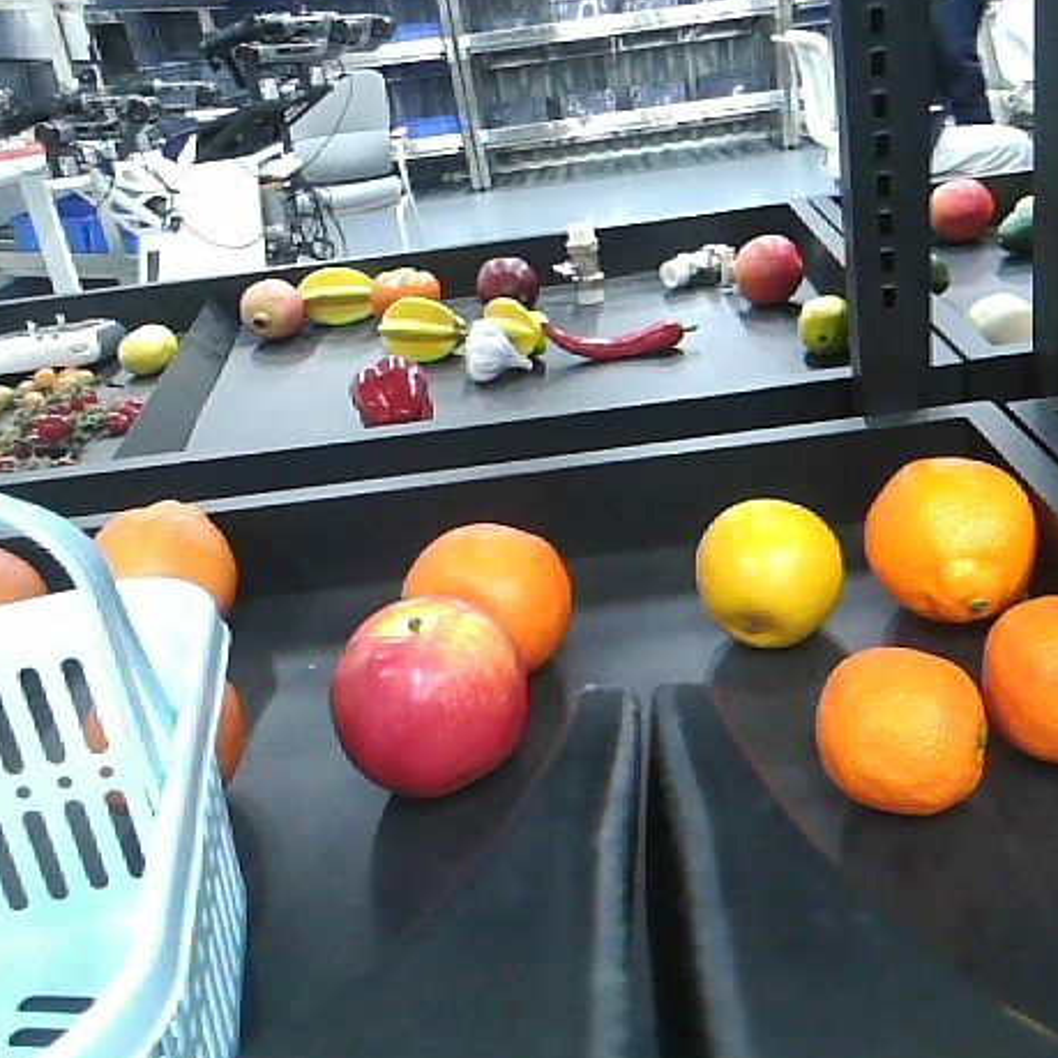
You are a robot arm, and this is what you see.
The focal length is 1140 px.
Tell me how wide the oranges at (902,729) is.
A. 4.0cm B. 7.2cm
B. 7.2cm
